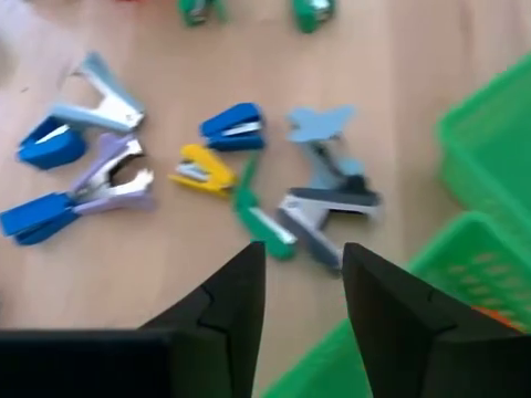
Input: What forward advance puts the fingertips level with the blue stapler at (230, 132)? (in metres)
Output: 0.125 m
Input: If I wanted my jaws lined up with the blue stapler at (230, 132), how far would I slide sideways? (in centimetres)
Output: Left 3.8 cm
